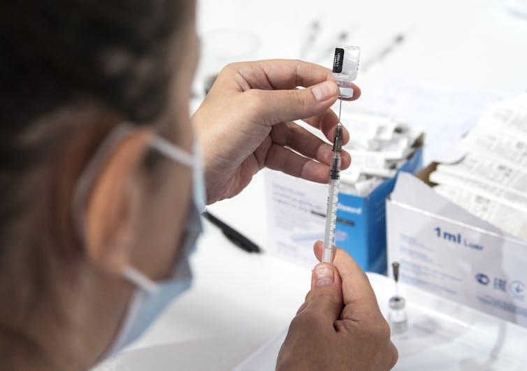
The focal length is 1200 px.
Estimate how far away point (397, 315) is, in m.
0.825
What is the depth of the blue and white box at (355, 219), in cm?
87.9
